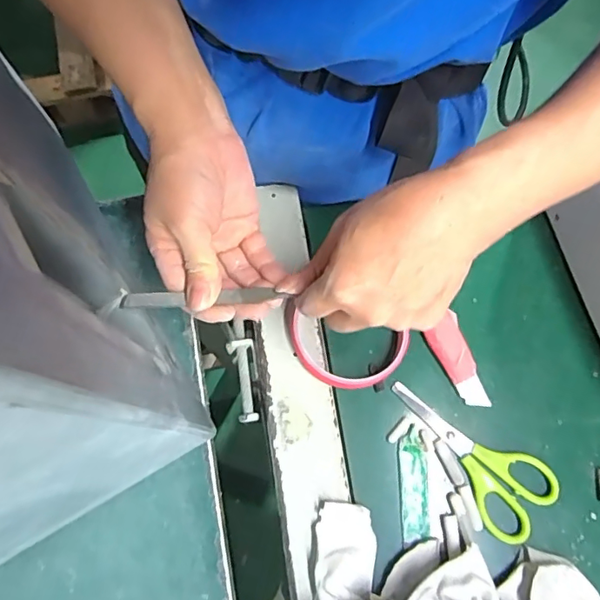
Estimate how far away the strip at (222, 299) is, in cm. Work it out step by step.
Edges: (121, 302), (289, 295)
Physical span parallel to the image plane ~ 9.9 cm
Span in the image = sqrt((289 - 121)**2 + (302 - 295)**2) = 168 px
Focal length ~ 520 px
Distance = focal length * physical span / span in the image = 520 * 9.9 / 168 = 30.6 cm
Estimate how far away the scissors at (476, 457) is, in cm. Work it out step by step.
Edges: (391, 390), (559, 495)
Physical span parallel to the image plane ~ 14.1 cm
Span in the image = sqrt((559 - 391)**2 + (495 - 390)**2) = 198 px
Distance = focal length * physical span / span in the image = 520 * 14.1 / 198 = 37.0 cm
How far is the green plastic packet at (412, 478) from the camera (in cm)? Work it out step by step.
Edges: (410, 426), (416, 542)
Physical span parallel to the image plane ~ 8.2 cm
Span in the image = sqrt((416 - 410)**2 + (542 - 426)**2) = 116 px
Distance = focal length * physical span / span in the image = 520 * 8.2 / 116 = 36.8 cm
